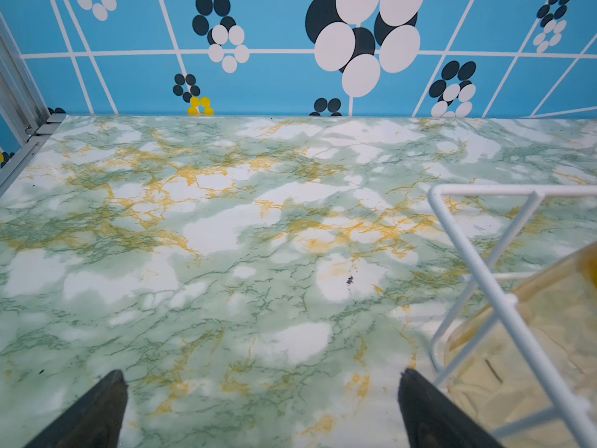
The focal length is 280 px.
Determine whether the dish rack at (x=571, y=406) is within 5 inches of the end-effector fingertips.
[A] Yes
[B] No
[A] Yes
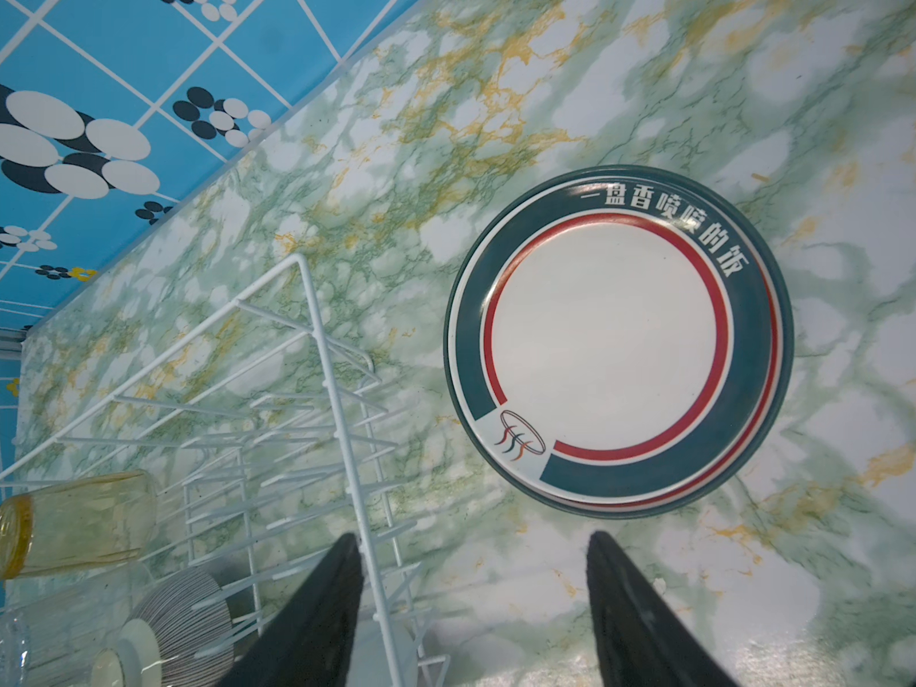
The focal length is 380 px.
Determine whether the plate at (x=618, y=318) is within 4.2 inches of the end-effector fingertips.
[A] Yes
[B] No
[B] No
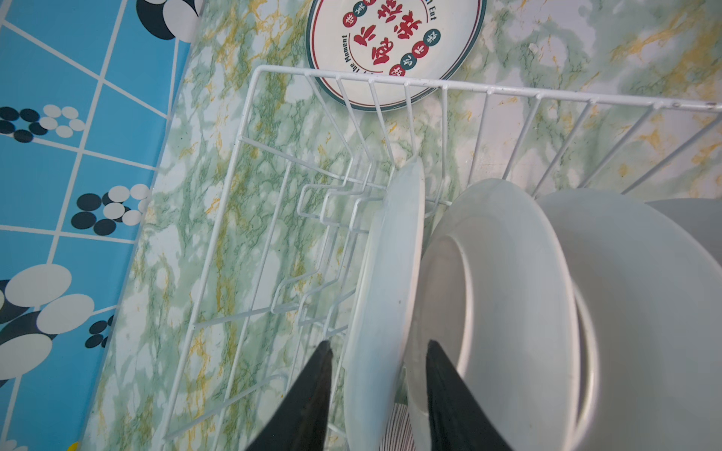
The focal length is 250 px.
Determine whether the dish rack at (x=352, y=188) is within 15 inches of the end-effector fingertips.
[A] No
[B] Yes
[B] Yes
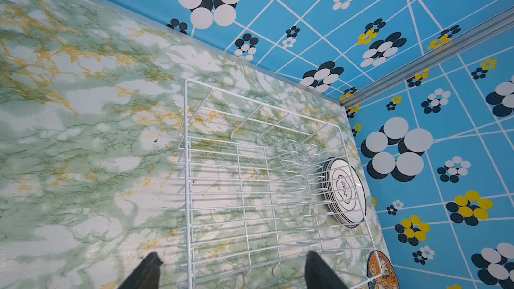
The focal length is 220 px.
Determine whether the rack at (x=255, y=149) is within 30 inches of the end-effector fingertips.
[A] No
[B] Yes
[B] Yes
